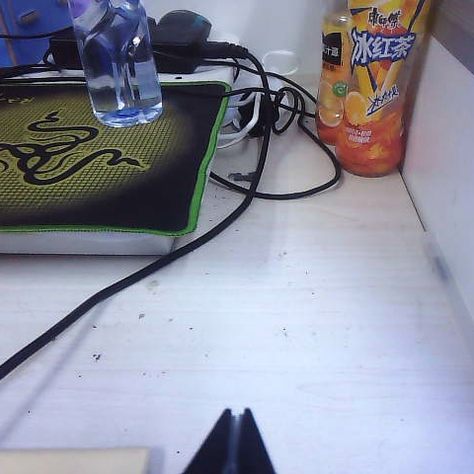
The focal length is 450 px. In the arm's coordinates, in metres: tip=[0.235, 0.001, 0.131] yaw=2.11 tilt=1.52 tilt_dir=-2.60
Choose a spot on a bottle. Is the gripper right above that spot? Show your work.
Bottle: at (111, 27)
Going straight down, the gripper lands: below the image
Error right in the image ≈ -0.121 m
Error up in the image ≈ 0.296 m
Image right, in the arm's axes = (cos(yaw), sin(yaw)) = (cos(2.11), sin(2.11)) = (-0.513, 0.858)
Image up, in the arm's axes = (-sin(yaw), cos(yaw)) = (-0.858, -0.513)
Move = error right × image right + error up × image up = -0.121 × (-0.513, 0.858) + 0.296 × (-0.858, -0.513) = (-0.192, -0.256) m
Goal = tip + move = (0.235, 0.001) + (-0.192, -0.256) = (0.043, -0.255) m
Distance to move = √((-0.192)² + (-0.256)²) = 0.320 m
Lined up (within 0.02 m)? 0.320 ≥ 0.02, so no
